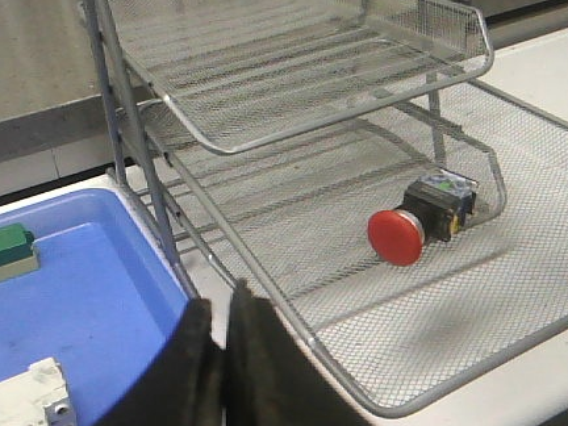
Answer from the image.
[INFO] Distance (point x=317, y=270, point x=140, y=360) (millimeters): 164
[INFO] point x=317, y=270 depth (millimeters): 543
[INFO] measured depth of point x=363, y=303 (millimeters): 515
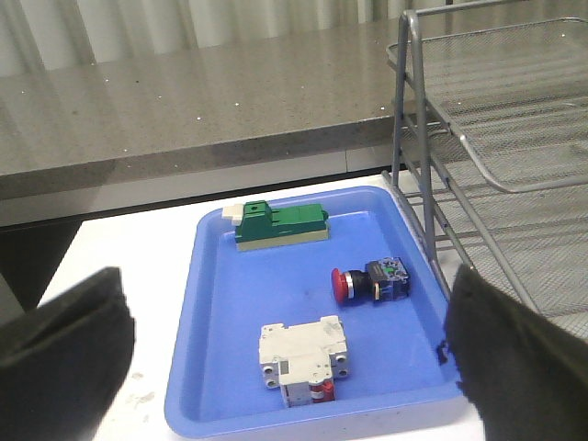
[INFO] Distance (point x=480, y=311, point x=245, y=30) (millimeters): 1204
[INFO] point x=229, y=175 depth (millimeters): 689
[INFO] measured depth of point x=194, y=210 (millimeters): 683
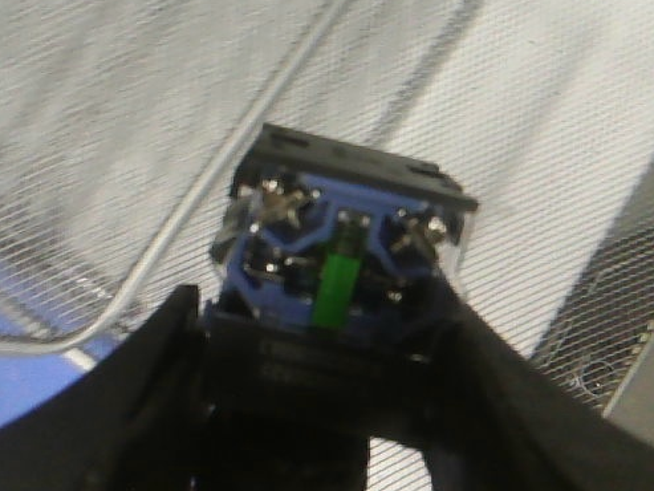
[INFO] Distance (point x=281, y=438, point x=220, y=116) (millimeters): 279
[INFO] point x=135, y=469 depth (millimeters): 80
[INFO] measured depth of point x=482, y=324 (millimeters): 107
